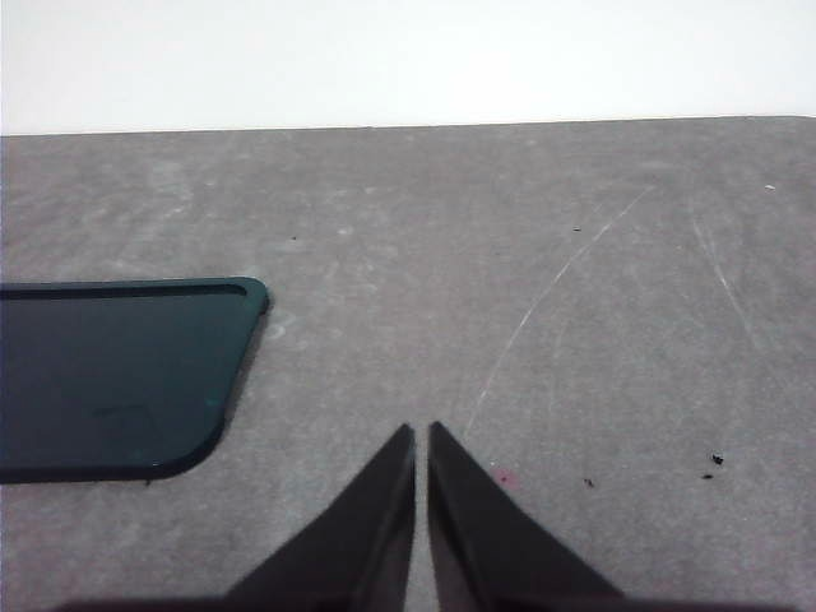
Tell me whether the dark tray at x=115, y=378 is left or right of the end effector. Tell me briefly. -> From what I can see, left.
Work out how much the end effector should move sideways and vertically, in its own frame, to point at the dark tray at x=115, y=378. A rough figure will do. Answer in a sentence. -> Go 164 mm left and 78 mm down.
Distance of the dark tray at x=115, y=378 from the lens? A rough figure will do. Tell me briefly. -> Roughly 312 mm from the viewpoint.
